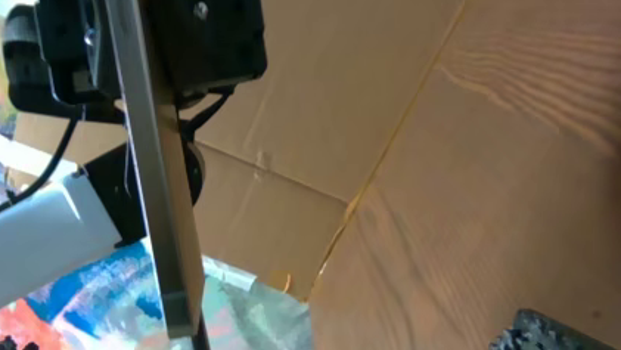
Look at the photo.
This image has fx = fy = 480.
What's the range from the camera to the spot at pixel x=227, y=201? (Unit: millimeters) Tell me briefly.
Estimated at 836 millimetres.
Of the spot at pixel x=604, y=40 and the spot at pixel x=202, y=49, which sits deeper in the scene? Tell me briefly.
I think the spot at pixel x=604, y=40.
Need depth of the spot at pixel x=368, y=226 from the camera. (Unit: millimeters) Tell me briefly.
Maybe 743 millimetres.
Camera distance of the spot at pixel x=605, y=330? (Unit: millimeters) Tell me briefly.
Depth: 300 millimetres.
